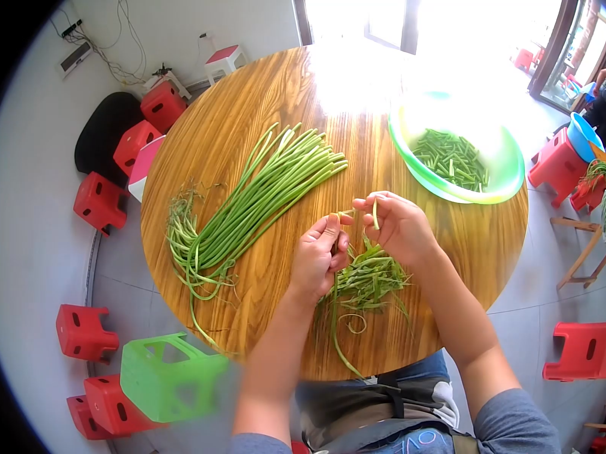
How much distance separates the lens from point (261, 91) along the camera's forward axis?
627mm

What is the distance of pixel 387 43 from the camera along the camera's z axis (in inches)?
71.04

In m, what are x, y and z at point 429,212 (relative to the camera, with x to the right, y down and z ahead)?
(0.235, -0.029, 0.390)

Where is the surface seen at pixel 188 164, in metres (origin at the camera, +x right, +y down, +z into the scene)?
(-0.311, -0.167, 0.556)

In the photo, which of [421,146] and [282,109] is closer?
[421,146]

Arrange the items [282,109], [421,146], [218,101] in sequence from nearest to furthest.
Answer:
[421,146]
[282,109]
[218,101]

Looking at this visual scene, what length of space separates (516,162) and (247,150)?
0.60 m

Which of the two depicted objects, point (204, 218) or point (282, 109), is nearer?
point (204, 218)

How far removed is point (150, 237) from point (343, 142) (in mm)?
512

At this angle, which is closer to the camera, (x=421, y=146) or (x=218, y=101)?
(x=421, y=146)

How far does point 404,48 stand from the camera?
159.5 cm

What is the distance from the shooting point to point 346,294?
0.36 m

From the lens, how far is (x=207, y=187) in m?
0.51

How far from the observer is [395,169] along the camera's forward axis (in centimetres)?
43.6

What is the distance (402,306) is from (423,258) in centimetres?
10.7

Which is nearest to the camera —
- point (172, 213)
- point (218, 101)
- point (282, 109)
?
point (172, 213)

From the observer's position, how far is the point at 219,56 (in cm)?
137.5

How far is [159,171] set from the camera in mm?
571

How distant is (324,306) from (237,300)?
0.519 feet

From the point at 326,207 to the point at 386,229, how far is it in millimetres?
138

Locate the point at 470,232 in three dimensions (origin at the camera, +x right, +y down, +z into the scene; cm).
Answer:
(31.6, 0.7, 35.7)

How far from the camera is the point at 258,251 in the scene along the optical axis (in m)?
0.42

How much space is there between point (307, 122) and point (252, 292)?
1.340 ft
